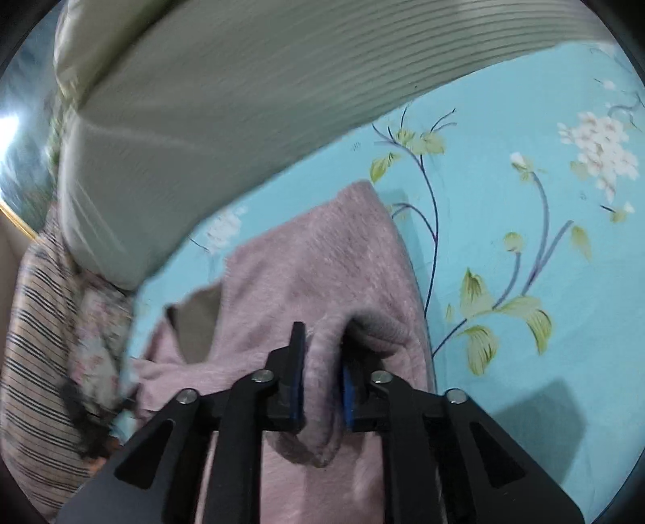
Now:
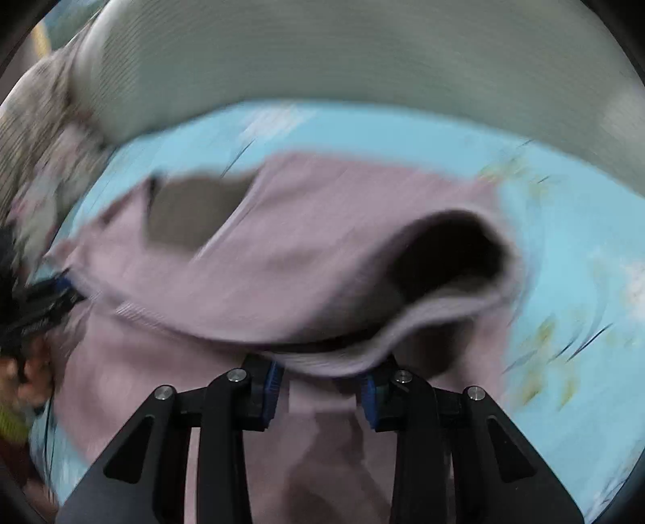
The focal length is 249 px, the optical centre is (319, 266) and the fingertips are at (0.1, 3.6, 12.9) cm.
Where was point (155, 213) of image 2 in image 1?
[181, 333]
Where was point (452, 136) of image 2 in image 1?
[344, 151]
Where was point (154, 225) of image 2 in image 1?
[183, 343]
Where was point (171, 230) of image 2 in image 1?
[195, 343]
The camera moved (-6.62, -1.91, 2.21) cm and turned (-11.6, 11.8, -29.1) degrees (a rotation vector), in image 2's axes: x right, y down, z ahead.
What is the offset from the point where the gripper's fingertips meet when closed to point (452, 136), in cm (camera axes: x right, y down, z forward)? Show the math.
Match in image 1: (344, 151)
Lens distortion: too large to triangulate
Depth ≈ 15.6 cm
Right of the camera ≈ 10.4 cm
Down from the camera ≈ -10.2 cm
Offset = (right, down, depth) - fingertips = (10.4, -10.2, 15.6) - (0.1, 3.6, 12.9) = (10.3, -13.8, 2.7) cm
If I closed now, would that point be between the fingertips? no
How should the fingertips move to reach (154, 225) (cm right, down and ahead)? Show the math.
Match in image 1: (183, 343)
Lens distortion: too large to triangulate
Depth ≈ 19.4 cm
Right of the camera ≈ -15.5 cm
Down from the camera ≈ -3.8 cm
Offset = (right, down, depth) - fingertips = (-15.5, -3.8, 19.4) - (0.1, 3.6, 12.9) = (-15.6, -7.4, 6.5) cm
If I closed now, would that point be between the fingertips? no
